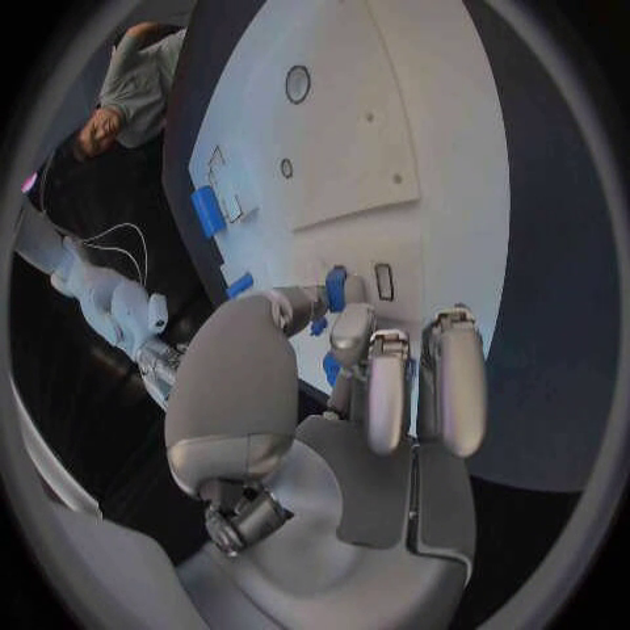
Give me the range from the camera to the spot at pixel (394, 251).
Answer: 108 millimetres
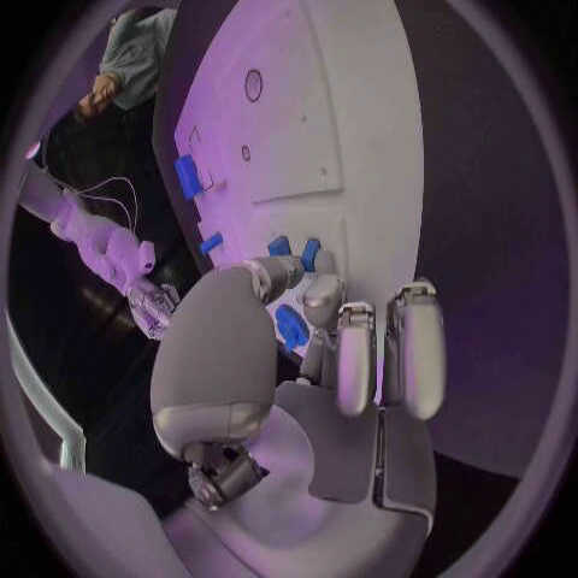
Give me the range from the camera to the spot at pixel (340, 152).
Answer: 89 millimetres
